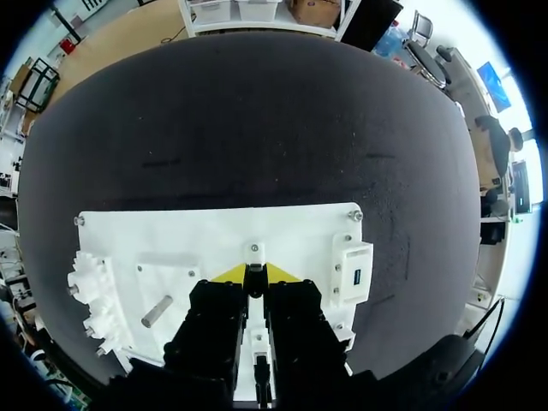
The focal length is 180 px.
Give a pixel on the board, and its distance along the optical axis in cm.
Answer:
[172,232], 13.0 cm

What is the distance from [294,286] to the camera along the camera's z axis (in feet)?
0.28

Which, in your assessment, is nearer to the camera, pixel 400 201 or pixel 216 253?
pixel 216 253

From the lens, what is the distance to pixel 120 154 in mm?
137

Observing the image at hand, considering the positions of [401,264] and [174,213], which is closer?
[174,213]

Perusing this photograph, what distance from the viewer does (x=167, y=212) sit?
131 millimetres

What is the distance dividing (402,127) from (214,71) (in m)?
0.23

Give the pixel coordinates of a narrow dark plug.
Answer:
[254,283]

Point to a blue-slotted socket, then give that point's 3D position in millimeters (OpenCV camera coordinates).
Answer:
(353, 272), at (67, 55, 117)

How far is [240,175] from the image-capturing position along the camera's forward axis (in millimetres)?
145

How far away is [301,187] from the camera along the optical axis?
0.15 meters

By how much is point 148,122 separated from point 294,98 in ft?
0.48

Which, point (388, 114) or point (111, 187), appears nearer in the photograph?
point (111, 187)

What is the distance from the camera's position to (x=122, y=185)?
13.6 centimetres

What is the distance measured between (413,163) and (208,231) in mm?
233

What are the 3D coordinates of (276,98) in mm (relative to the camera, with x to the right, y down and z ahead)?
(12, -96, 152)

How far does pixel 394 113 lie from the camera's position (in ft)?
0.53

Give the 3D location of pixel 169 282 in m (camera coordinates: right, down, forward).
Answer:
(-0.076, 0.066, 0.122)

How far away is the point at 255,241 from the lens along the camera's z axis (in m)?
0.14
